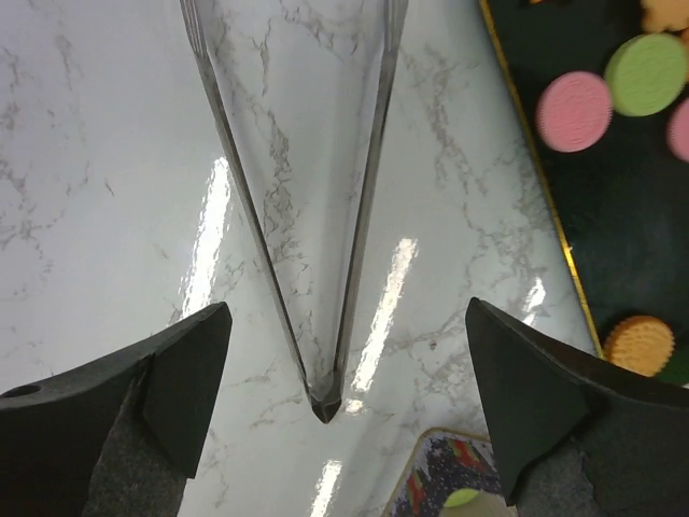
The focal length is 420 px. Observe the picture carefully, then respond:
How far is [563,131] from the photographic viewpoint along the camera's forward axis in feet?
0.807

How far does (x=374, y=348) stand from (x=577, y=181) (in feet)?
0.552

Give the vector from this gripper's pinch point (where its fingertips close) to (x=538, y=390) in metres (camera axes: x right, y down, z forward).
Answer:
(0.043, 0.010, -0.057)

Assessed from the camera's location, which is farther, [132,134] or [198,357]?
[132,134]

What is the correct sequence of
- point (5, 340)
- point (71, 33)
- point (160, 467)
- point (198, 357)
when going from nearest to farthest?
1. point (160, 467)
2. point (198, 357)
3. point (71, 33)
4. point (5, 340)

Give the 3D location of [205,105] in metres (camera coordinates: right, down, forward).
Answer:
(-0.079, -0.085, 0.229)

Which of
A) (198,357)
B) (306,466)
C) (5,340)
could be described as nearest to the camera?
(198,357)

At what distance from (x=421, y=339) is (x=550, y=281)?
96mm

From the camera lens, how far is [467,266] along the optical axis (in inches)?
10.78

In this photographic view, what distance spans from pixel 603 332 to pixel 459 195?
0.146 meters

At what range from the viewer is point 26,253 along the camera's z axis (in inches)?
9.37

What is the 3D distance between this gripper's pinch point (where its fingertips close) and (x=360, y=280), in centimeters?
11.8

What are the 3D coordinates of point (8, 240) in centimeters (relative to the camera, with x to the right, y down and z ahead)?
(-19.3, -1.1, 23.5)

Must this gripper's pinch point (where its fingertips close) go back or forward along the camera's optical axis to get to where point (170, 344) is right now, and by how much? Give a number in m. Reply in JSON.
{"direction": "back", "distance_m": 0.047}

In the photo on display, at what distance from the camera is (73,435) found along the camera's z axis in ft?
0.217

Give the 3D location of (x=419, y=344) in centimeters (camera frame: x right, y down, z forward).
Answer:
(4.6, 5.7, 28.5)

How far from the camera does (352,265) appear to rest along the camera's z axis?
0.264 meters

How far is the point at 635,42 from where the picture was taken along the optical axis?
0.235 metres

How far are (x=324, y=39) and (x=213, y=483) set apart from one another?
0.296 metres

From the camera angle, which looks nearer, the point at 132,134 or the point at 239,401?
the point at 132,134

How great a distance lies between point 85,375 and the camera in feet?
0.275

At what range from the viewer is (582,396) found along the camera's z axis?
7.4 centimetres

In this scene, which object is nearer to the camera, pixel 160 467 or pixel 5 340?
pixel 160 467

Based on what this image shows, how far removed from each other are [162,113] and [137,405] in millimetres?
189

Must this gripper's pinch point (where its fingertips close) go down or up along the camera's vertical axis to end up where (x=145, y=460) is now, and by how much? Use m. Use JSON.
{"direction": "down", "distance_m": 0.024}

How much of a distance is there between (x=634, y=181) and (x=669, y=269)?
0.236ft

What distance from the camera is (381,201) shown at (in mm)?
256
